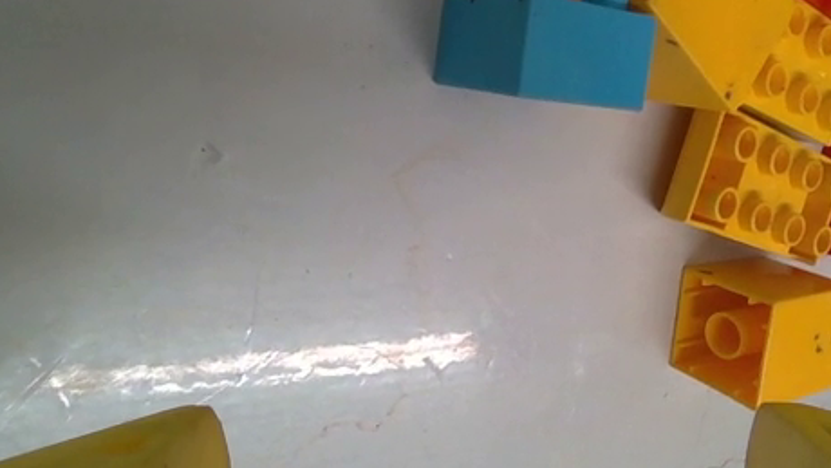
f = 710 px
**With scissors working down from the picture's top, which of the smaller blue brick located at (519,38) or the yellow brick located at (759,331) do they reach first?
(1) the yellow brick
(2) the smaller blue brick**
2

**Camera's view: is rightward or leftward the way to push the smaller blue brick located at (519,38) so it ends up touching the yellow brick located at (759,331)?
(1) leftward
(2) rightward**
2

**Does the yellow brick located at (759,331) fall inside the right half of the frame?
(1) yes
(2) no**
1

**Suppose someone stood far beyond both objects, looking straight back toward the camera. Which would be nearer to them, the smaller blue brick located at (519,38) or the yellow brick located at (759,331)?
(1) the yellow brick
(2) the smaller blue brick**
1

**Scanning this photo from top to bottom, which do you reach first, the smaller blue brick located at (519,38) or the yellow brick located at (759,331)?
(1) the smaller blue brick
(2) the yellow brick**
1

